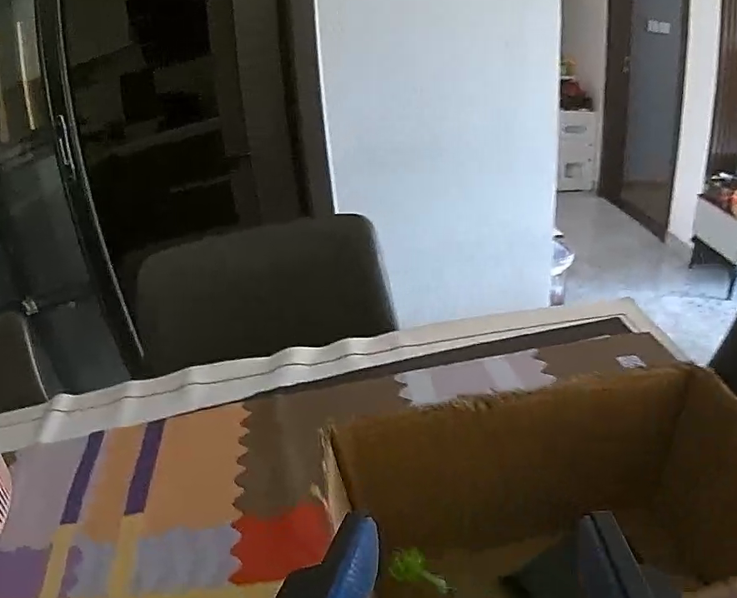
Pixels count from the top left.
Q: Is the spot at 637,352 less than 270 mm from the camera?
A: No
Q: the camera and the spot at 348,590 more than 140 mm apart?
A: No
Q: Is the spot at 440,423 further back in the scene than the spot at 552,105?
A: No
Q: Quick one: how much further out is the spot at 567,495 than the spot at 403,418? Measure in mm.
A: 42 mm
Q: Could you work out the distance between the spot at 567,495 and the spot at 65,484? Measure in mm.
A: 510 mm
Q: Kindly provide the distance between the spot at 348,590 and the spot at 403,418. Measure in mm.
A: 180 mm
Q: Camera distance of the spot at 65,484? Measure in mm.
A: 472 mm
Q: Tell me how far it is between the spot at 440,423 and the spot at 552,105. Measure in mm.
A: 1202 mm
